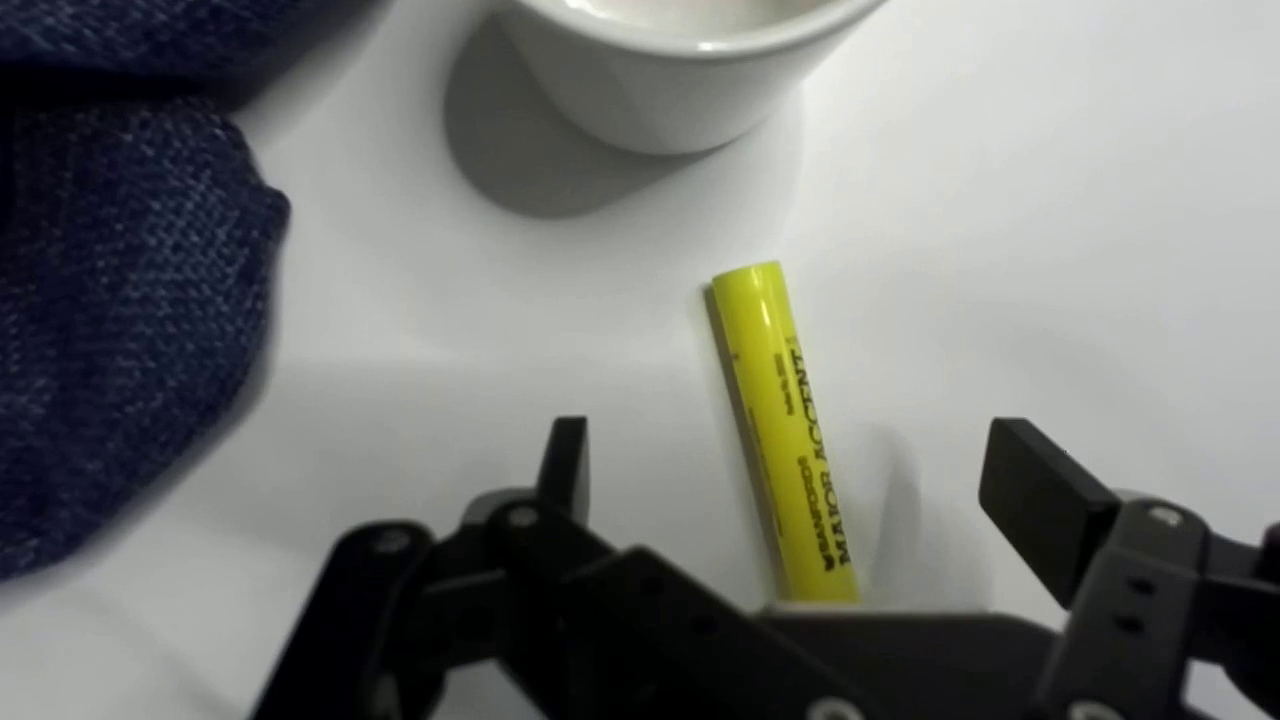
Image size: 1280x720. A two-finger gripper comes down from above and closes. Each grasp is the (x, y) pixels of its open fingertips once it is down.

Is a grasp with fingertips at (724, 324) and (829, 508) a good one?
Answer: No

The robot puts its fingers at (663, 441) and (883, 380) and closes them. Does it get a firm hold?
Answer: Yes

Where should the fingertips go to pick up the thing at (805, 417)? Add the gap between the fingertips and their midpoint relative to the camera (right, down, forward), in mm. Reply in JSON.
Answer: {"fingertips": [[708, 451], [850, 414]], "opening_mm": 39, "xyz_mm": [36, 19, 196]}

